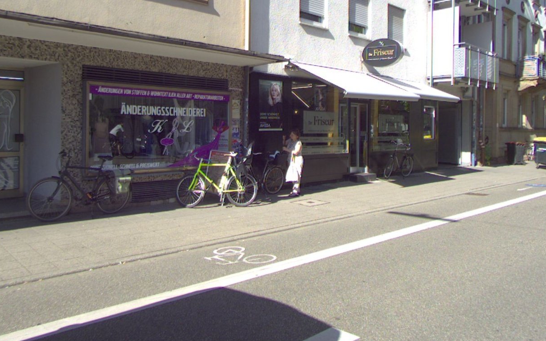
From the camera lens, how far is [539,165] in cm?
2156

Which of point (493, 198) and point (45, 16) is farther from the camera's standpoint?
point (493, 198)

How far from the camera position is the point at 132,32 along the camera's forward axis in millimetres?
6842

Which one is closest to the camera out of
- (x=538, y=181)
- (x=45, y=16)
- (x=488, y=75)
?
(x=45, y=16)

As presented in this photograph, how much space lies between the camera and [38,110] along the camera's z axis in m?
7.80

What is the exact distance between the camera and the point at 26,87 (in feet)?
26.0

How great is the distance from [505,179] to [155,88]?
12.4m

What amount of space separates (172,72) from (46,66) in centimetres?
242

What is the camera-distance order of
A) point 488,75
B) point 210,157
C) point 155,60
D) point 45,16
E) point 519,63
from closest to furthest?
point 45,16 → point 155,60 → point 210,157 → point 488,75 → point 519,63

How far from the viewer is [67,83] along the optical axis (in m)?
7.29

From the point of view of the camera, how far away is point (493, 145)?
20.7m

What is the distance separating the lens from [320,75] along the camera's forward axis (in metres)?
11.1

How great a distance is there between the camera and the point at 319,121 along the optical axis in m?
12.4

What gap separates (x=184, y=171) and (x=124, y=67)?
240cm

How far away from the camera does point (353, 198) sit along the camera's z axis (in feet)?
34.8

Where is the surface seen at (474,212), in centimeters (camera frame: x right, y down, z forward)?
(389, 76, 937)

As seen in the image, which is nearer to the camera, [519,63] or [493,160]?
[493,160]

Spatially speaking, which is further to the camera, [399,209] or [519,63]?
[519,63]

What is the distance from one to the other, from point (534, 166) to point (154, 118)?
17467 mm

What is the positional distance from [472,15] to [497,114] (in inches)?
210

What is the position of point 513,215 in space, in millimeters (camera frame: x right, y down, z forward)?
(4441, 780, 9071)

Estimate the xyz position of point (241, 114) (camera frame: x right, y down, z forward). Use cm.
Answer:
(-74, -125, 1038)

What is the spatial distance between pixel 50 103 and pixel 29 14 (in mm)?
1492
